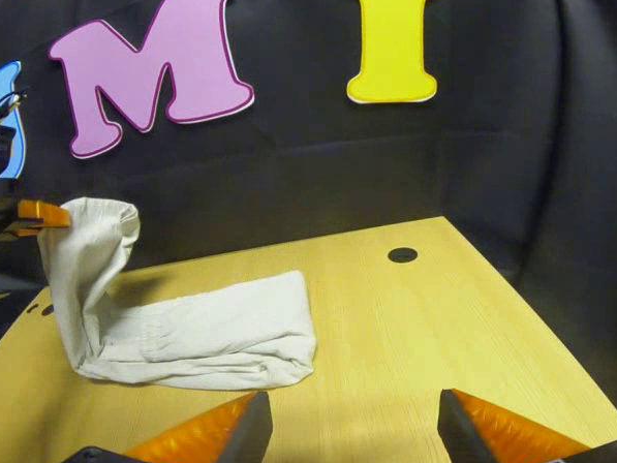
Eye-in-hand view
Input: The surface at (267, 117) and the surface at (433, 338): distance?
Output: About 46.8 cm.
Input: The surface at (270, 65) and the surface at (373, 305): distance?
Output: About 46.2 cm.
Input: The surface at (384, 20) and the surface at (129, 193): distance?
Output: About 59.0 cm.
